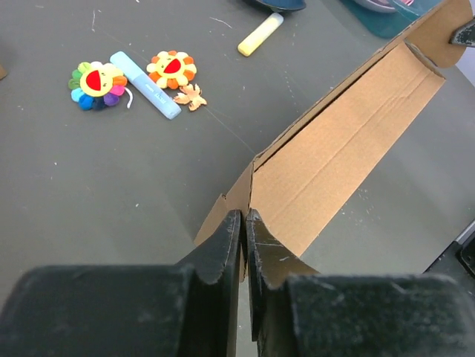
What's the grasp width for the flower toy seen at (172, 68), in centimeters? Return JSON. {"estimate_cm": 7}
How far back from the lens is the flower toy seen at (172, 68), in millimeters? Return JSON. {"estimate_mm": 402}
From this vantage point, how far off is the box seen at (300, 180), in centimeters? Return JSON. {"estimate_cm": 21}
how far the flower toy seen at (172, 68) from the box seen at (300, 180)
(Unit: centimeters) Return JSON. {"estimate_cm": 29}
